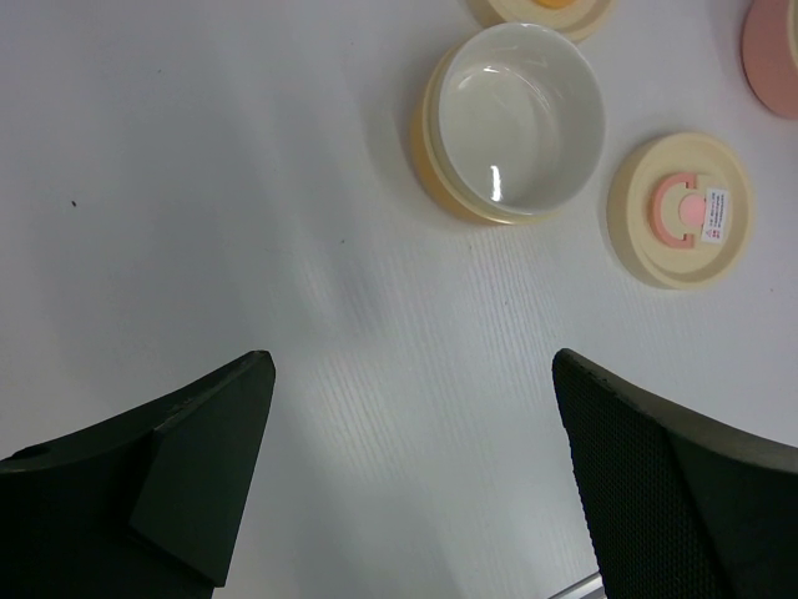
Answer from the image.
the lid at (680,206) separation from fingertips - 29.6 cm.
